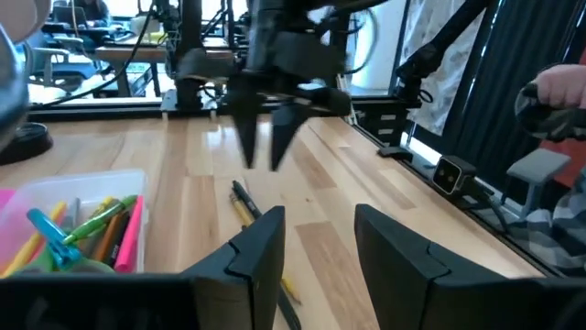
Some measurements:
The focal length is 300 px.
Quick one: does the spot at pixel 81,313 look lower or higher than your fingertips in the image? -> lower
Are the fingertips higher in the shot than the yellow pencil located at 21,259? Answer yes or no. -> yes
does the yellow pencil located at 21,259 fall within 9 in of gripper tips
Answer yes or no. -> no
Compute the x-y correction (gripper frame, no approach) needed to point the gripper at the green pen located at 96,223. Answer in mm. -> 217 mm to the left and 102 mm down
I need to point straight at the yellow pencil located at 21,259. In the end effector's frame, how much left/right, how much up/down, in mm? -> 266 mm to the left and 118 mm down
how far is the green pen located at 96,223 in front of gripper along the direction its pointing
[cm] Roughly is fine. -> 17 cm
